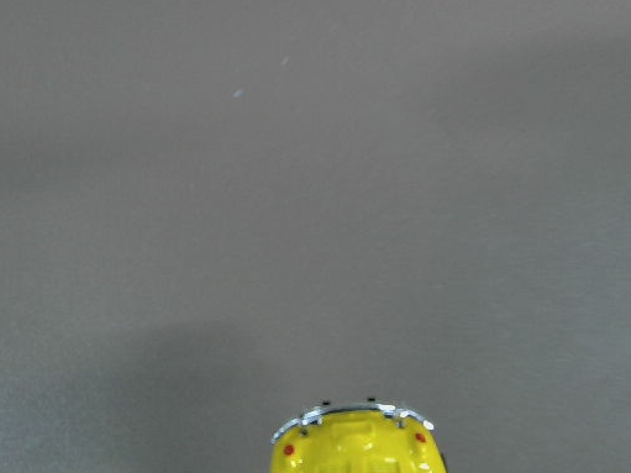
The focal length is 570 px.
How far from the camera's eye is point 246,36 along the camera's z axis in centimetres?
24.8

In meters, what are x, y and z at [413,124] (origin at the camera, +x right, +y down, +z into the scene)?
(0.042, -0.048, 0.247)

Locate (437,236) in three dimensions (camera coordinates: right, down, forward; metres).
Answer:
(0.052, 0.000, 0.244)

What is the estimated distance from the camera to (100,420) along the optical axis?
235 mm

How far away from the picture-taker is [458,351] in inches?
9.46

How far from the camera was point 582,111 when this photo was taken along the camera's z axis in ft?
0.814

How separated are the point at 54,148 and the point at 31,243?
4.2 cm

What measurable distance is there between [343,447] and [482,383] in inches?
4.90

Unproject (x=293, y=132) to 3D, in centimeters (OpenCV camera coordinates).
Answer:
(-1.0, -4.5, 24.6)

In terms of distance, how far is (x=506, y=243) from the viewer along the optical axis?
0.800ft

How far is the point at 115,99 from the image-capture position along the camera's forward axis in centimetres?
24.5

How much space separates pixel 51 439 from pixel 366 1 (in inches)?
9.01

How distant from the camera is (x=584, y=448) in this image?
238 mm

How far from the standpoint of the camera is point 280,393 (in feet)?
0.779

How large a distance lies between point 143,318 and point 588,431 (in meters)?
0.193

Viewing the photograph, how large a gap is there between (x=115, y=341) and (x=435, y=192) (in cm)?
15.0

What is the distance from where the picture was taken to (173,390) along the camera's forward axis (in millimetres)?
237
